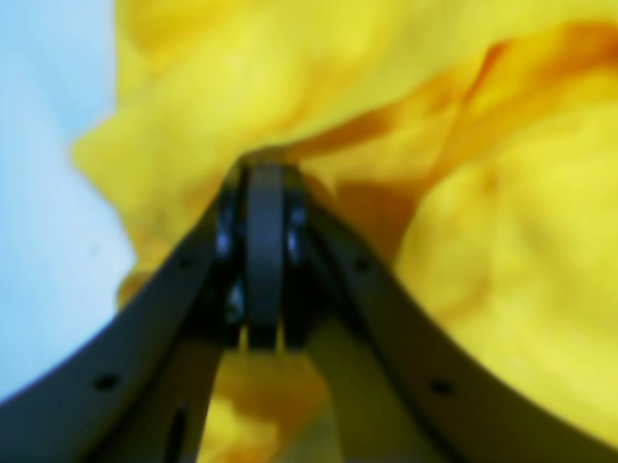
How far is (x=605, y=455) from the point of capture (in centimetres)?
5.2

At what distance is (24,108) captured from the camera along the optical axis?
0.21 meters

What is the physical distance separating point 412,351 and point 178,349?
0.04 m

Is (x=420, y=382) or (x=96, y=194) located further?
(x=96, y=194)

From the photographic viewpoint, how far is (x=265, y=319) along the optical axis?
0.09 m

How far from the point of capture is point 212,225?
92 mm

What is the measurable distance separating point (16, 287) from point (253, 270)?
21.2cm

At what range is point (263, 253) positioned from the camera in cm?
9.0

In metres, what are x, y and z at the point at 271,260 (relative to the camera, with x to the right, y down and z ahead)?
(-0.008, 0.006, 0.090)

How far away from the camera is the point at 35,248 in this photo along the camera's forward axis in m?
0.22

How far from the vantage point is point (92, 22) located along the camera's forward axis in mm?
185

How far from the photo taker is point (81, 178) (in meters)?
0.20

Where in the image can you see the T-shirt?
[553, 222]

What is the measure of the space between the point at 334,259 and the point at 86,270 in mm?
177

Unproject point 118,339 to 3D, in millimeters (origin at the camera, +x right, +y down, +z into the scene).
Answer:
(-29, 17, 64)

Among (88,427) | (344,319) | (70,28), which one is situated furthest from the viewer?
(70,28)

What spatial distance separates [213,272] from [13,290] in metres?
0.21

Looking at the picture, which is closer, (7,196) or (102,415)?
(102,415)
